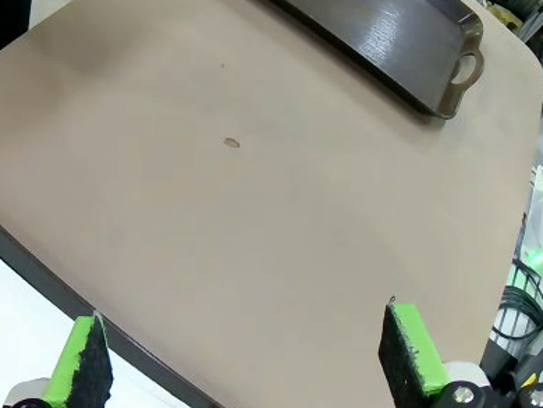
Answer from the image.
Range to the spot at pixel x=119, y=149? Roughly is fine.
0.45 m.
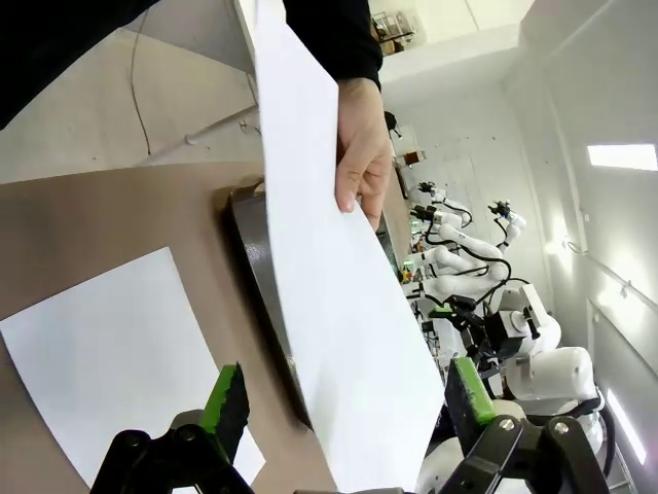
Range to the spot at pixel x=460, y=127? Roughly is fine.
4.08 m.
